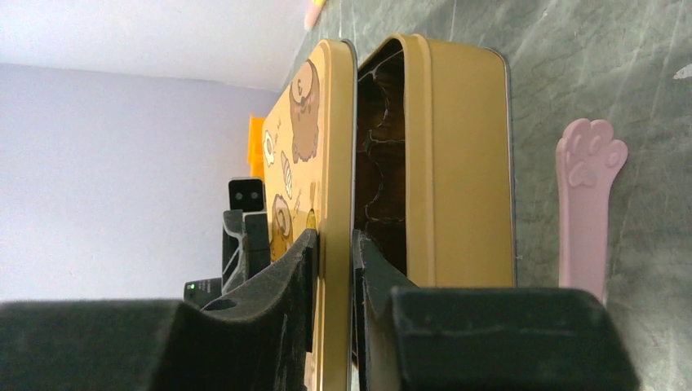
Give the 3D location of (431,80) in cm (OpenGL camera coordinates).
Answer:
(3.6, 5.1, -15.9)

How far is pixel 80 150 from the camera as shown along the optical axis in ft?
2.522

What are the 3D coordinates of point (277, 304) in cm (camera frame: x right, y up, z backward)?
(-1.5, -2.2, -7.1)

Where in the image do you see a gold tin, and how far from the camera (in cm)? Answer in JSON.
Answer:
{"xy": [457, 163], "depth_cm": 16.1}

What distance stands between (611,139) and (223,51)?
0.725 meters

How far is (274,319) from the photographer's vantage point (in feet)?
0.198

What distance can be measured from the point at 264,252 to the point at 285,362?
0.319 meters

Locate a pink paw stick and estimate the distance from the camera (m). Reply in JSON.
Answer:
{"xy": [587, 212], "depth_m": 0.121}

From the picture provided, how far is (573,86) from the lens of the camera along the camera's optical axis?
0.142 m

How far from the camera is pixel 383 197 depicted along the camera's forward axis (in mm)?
198

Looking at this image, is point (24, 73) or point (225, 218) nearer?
point (225, 218)

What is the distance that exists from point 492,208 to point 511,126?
42 millimetres

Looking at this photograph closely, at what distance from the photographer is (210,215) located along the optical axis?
851mm

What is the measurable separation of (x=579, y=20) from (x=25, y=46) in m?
0.928

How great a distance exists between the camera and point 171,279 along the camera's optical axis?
81.1cm

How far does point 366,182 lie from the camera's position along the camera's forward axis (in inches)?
8.06

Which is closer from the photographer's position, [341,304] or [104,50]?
[341,304]

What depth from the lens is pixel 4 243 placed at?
713mm

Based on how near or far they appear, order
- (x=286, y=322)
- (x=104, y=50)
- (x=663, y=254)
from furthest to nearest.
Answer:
(x=104, y=50)
(x=663, y=254)
(x=286, y=322)
